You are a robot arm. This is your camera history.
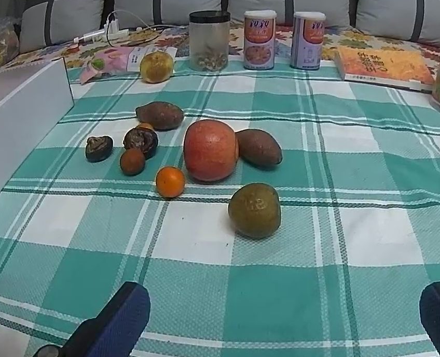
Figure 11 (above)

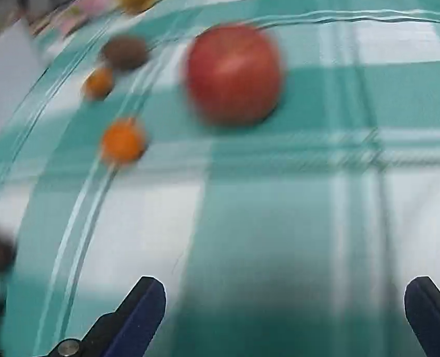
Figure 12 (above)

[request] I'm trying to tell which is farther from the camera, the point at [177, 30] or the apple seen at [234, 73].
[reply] The point at [177, 30]
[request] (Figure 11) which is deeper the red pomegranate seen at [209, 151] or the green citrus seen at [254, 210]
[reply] The red pomegranate
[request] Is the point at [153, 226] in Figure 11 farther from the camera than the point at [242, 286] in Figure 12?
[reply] Yes
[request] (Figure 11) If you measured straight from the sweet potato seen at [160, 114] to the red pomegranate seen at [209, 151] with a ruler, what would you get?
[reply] 0.148 m
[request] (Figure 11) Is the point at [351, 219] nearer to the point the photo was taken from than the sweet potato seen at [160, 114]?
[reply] Yes
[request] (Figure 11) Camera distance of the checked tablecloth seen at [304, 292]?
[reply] 0.241 m
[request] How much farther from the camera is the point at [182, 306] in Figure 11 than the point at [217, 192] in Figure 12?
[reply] 0.059 m
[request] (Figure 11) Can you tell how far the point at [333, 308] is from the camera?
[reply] 0.226 m
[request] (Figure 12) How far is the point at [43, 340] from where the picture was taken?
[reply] 0.161 m
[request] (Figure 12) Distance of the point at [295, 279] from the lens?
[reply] 0.138 m
